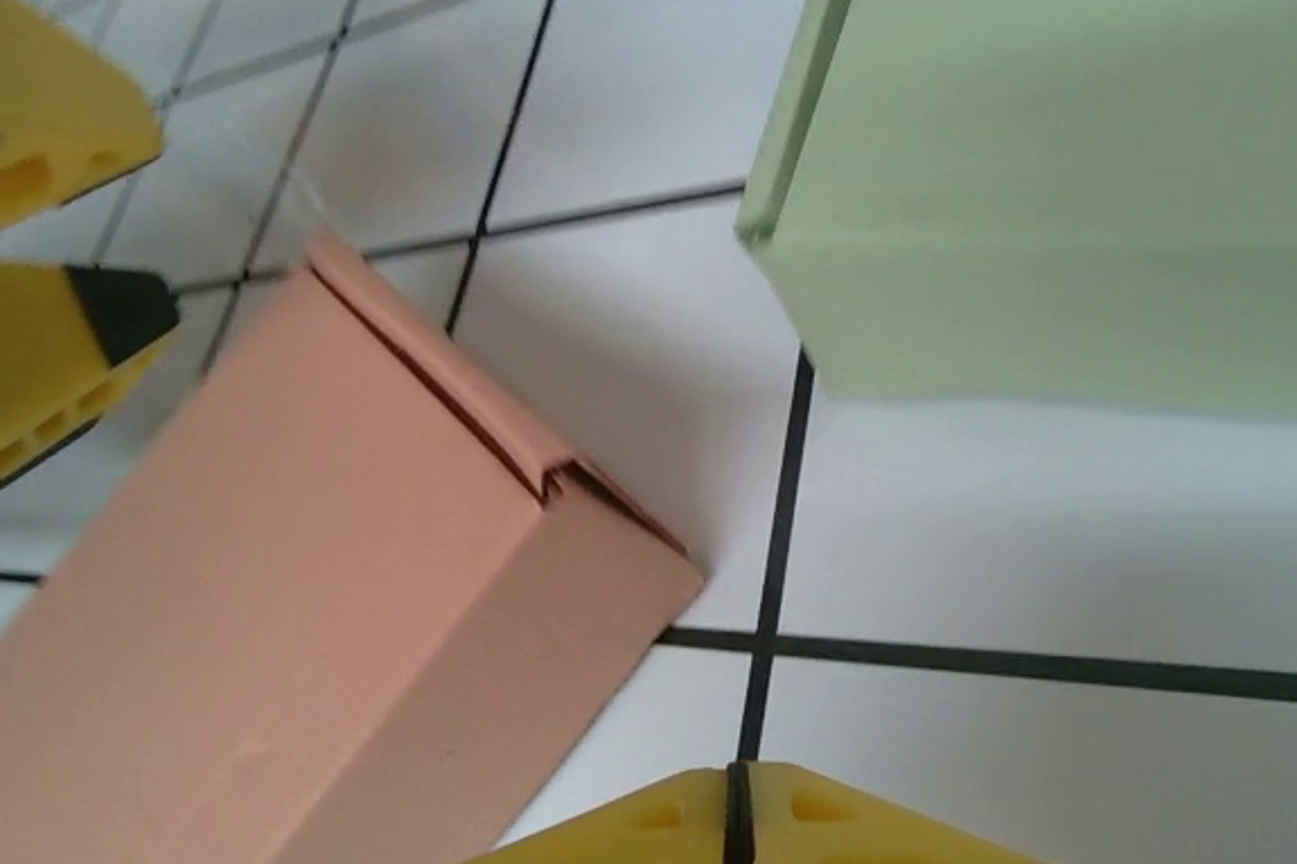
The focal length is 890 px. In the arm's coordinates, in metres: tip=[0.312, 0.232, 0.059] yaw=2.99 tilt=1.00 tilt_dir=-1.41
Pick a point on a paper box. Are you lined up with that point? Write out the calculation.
Paper box: pixel (296, 614)
Where the gripper would land if lowered vertically: (888, 848)
Gap right in the image ≈ -0.085 m
Gap up in the image ≈ 0.038 m
Image right, in the arm's axes = (cos(yaw), sin(yaw)) = (cos(2.99), sin(2.99)) = (-0.989, 0.151)
Image up, in the arm's axes = (-sin(yaw), cos(yaw)) = (-0.151, -0.989)
Move = gap right × image right + gap up × image up = -0.085 × (-0.989, 0.151) + 0.038 × (-0.151, -0.989) = (0.078, -0.050) m
New position = tip + move = (0.312, 0.232) + (0.078, -0.050) = (0.390, 0.182) m
Distance to move = √(0.078² + (-0.050)²) = 0.093 m
Lined up (within 0.02 m)? 0.093 ≥ 0.02, so no
